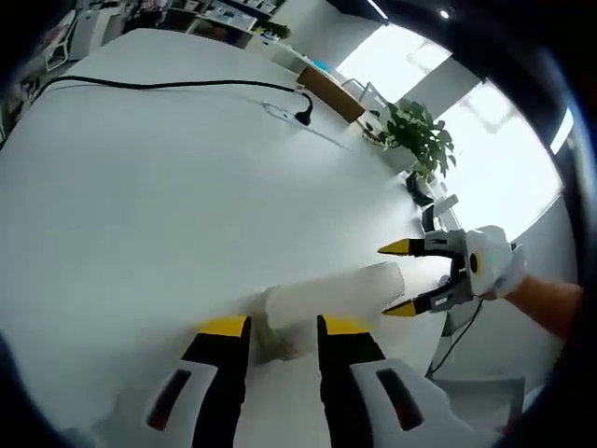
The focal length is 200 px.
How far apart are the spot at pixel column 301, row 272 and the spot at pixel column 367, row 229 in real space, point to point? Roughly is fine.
18 cm

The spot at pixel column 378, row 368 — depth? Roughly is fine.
6 cm

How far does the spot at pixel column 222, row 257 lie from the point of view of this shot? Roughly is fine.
15 cm

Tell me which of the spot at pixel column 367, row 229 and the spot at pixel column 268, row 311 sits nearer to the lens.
the spot at pixel column 268, row 311

